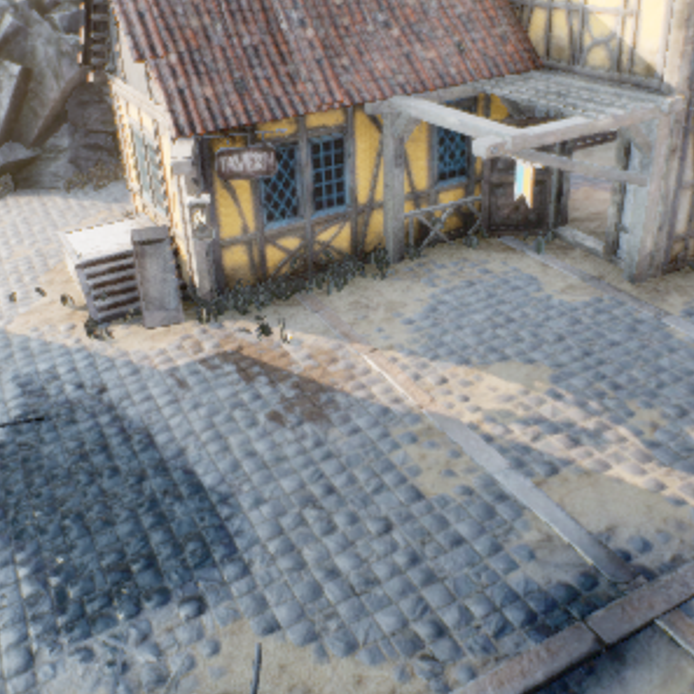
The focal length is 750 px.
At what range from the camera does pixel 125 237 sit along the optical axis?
12623 millimetres

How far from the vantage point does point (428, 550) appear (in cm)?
755

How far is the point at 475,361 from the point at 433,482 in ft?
8.19

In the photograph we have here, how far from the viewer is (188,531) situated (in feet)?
25.7

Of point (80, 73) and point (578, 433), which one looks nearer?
point (578, 433)

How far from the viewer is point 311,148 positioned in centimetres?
1153

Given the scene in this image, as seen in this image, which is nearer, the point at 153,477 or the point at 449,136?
the point at 153,477

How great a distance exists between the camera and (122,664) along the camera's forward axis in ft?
21.5

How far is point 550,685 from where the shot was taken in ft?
20.9

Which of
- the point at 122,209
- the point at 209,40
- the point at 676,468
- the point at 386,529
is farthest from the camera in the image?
the point at 122,209

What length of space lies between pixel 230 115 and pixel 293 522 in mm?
5718

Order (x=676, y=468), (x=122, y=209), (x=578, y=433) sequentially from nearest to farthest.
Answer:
(x=676, y=468)
(x=578, y=433)
(x=122, y=209)

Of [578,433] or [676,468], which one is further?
[578,433]

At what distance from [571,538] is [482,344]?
3.60 m

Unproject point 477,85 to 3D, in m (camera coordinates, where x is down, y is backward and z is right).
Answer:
(-4.23, -11.75, 2.07)

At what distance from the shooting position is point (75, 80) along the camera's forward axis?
1728 cm

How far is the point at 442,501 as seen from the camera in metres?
8.10

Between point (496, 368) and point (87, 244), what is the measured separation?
7.10 metres

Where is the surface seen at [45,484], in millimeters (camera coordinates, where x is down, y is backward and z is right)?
(1521, -8469, -3428)

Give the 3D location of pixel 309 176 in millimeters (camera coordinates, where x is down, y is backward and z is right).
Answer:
(-2772, -11745, -624)

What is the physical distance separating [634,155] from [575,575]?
708cm

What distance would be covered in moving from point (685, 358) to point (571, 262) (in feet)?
10.1

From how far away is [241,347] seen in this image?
427 inches
